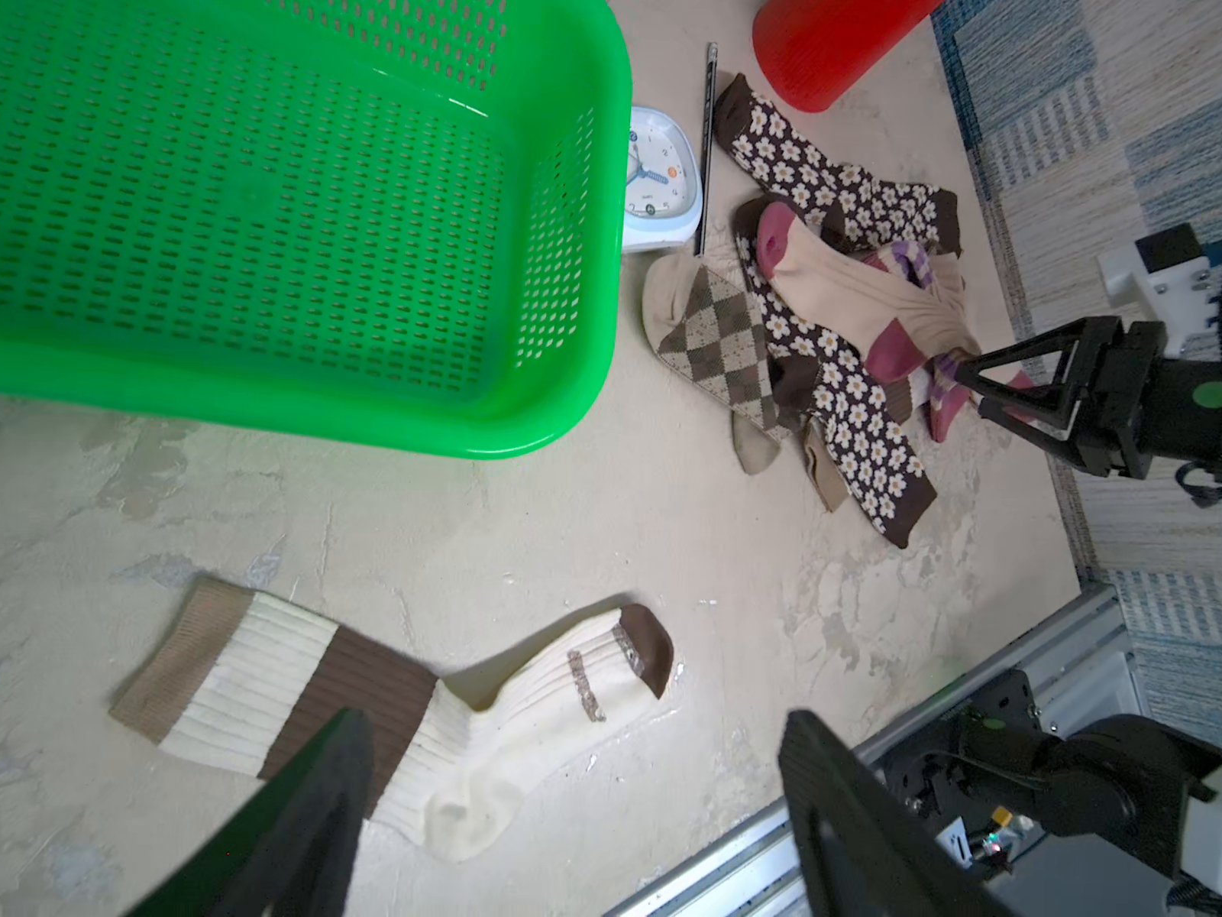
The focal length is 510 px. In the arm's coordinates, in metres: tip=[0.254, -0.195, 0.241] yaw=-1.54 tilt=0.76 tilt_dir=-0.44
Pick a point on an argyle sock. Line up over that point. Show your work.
Argyle sock: pixel (723, 341)
Going straight down, the gripper lands at: (441, 613)
Error right in the picture: about 0.191 m
Error up in the picture: about 0.175 m
Picture right, in the arm's axes = (cos(yaw), sin(yaw)) = (cos(-1.54), sin(-1.54)) = (0.031, -1.000)
Picture up, in the arm's axes = (-sin(yaw), cos(yaw)) = (1.000, 0.031)
Move = error right * picture right + error up * picture up = 0.191 * (0.031, -1.000) + 0.175 * (1.000, 0.031) = (0.181, -0.186) m
New position = tip + move = (0.254, -0.195) + (0.181, -0.186) = (0.435, -0.381) m
Length of the move = sqrt(0.181^2 + (-0.186)^2) = 0.260 m
Lined up before moving (within 0.02 m)? 0.260 >= 0.02, so no
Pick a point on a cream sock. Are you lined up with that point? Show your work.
Cream sock: pixel (397, 698)
Going straight down, the gripper lands at: (441, 613)
Error right in the picture: about -0.021 m
Error up in the picture: about -0.041 m
Picture right, in the arm's axes = (cos(yaw), sin(yaw)) = (cos(-1.54), sin(-1.54)) = (0.031, -1.000)
Picture up, in the arm's axes = (-sin(yaw), cos(yaw)) = (1.000, 0.031)
Move = error right * picture right + error up * picture up = -0.021 * (0.031, -1.000) + (-0.041) * (1.000, 0.031) = (-0.042, 0.020) m
New position = tip + move = (0.254, -0.195) + (-0.042, 0.020) = (0.212, -0.175) m
Length of the move = sqrt((-0.042)^2 + 0.020^2) = 0.047 m
Lined up (within 0.02 m)? 0.047 >= 0.02, so no
